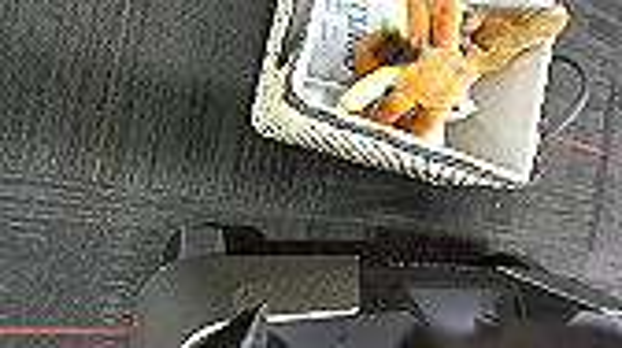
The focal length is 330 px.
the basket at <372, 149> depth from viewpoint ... 0.444 metres
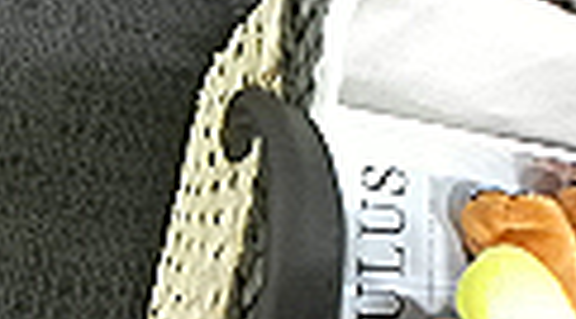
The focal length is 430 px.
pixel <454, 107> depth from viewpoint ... 0.226 metres
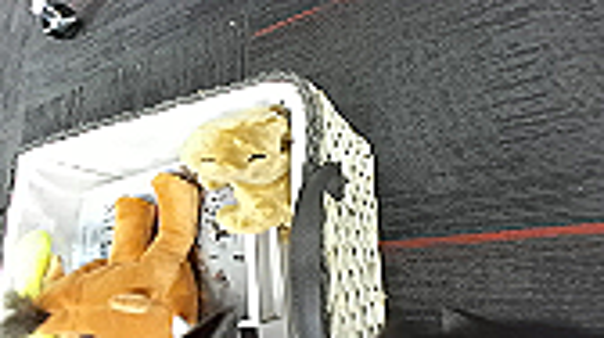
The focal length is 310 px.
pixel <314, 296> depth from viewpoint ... 0.146 metres
